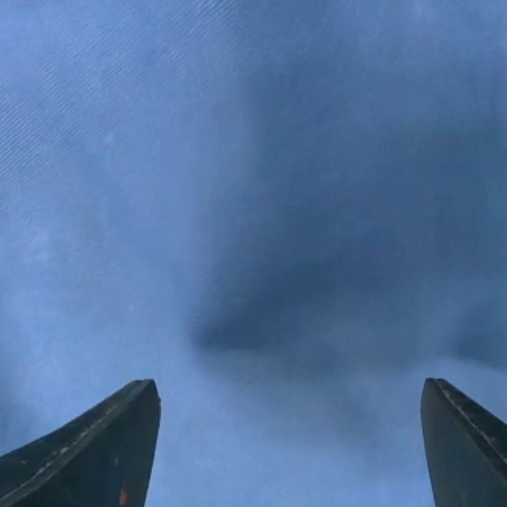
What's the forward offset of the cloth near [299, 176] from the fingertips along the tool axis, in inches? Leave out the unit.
1.2
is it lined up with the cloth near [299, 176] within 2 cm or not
No
